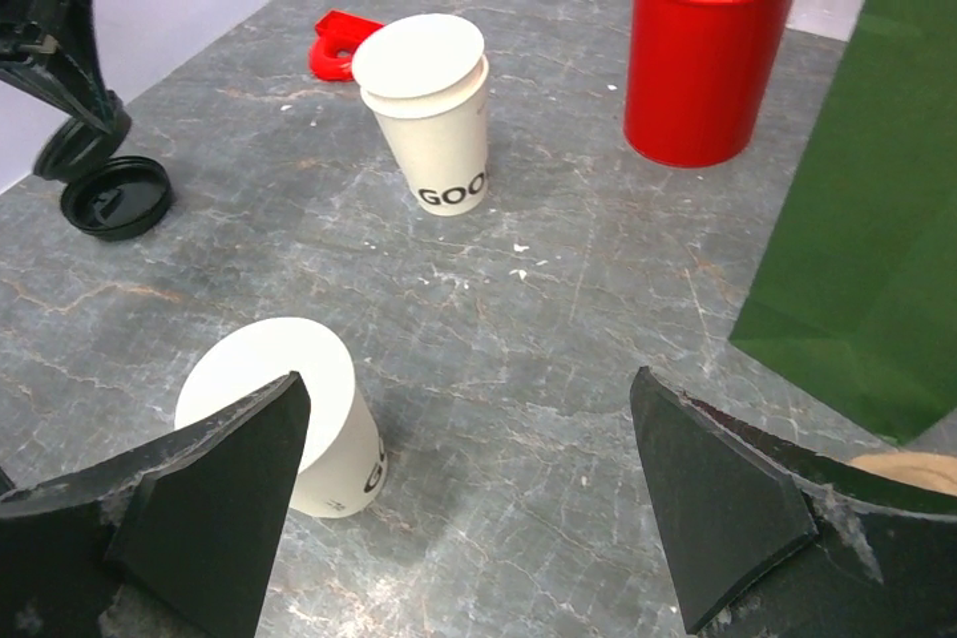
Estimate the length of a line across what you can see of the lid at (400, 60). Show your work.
True span ≈ 8.8 cm
Edges: (352, 72), (482, 40)
Span in the image = √((482 - 352)² + (72 - 40)²) = 134 px
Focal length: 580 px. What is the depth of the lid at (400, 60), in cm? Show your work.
Distance = focal length · true span / span in the image = 580 · 8.8 / 134 = 38.1 cm
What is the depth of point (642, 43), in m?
0.405
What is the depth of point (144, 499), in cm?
7.6
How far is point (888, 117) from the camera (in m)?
0.213
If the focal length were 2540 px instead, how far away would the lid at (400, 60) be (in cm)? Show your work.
Distance = focal length · true span / span in the image = 2540 · 8.8 / 134 = 166.8 cm
